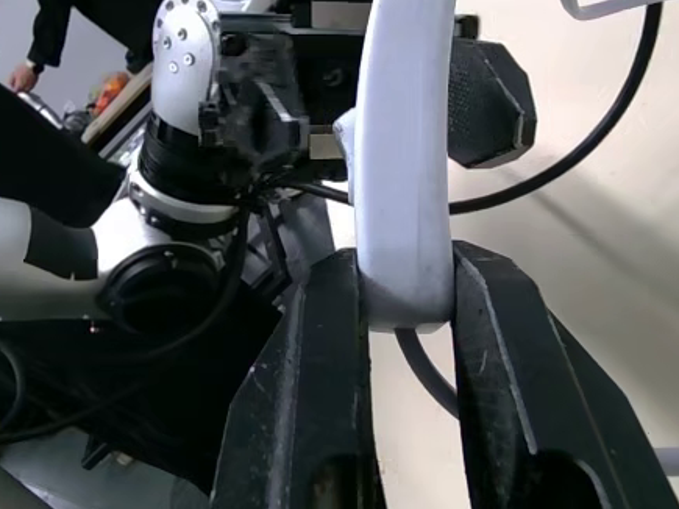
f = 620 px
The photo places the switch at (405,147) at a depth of 3.5 inches.
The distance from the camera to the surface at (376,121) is 3.5 inches.
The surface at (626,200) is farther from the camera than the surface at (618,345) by 1.6 inches.
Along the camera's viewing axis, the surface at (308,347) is 2.7 inches out.
